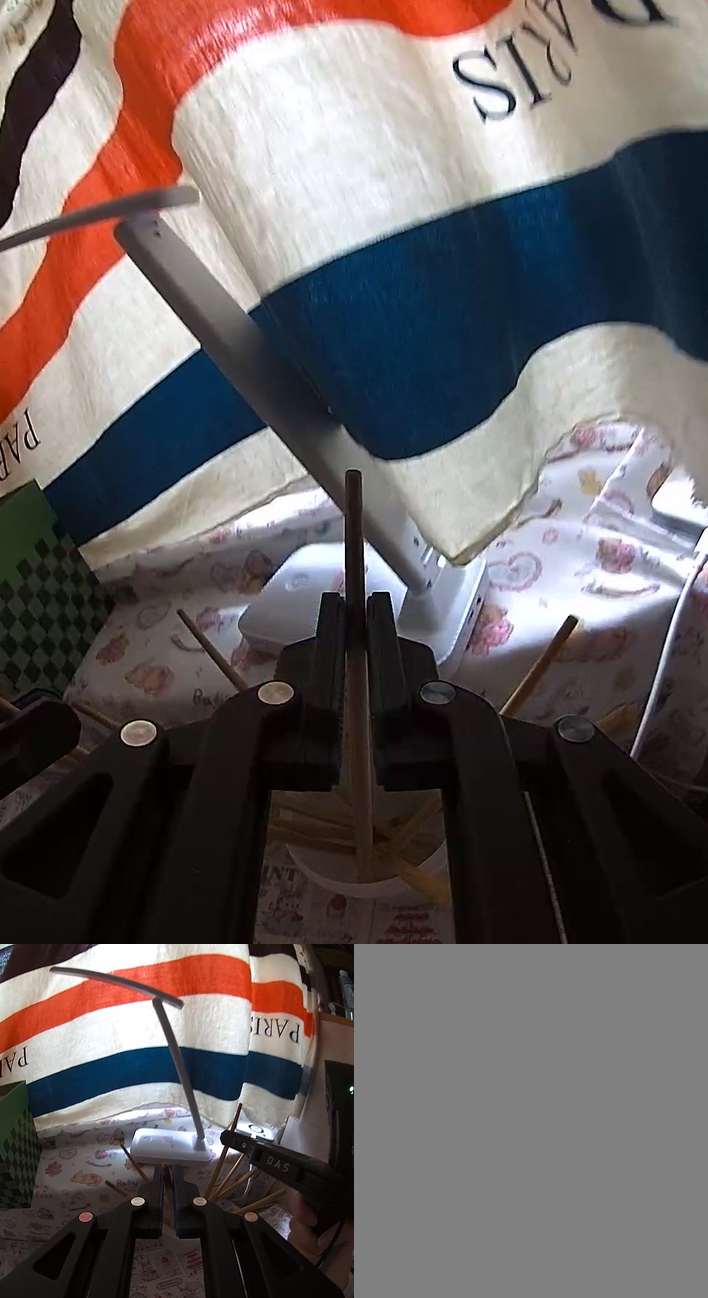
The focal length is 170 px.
Operator: Please determine whether the surface at x=162, y=1155 is closer to the camera than the cartoon-print tablecloth at pixel x=79, y=1180. Yes or no?
Robot: no
Operator: How far would I have to move to get from the striped cloth at pixel x=112, y=1039 to the white desk lamp at pixel x=169, y=1147 in a straight line?
Robot: Straight line: 19.2 centimeters.
Operator: Which one is more in the foreground, the white desk lamp at pixel x=169, y=1147 or the surface at x=290, y=1134?
Robot: The white desk lamp at pixel x=169, y=1147 is closer to the camera.
Operator: Depth reading at the striped cloth at pixel x=112, y=1039?
Robot: Roughly 22.0 centimeters.
Operator: How far is the surface at x=162, y=1155 located from the cartoon-print tablecloth at pixel x=79, y=1180?
Robot: Close to 13.0 centimeters.
Operator: How much distance separates the camera from the surface at x=192, y=1009?
Robot: Approximately 18.7 centimeters.
Operator: distance camera the surface at x=165, y=1105
Robot: About 34.4 centimeters from the camera.
Operator: So how much further back is the surface at x=246, y=1166 than the surface at x=194, y=1046, then?
Robot: 14.3 centimeters farther.
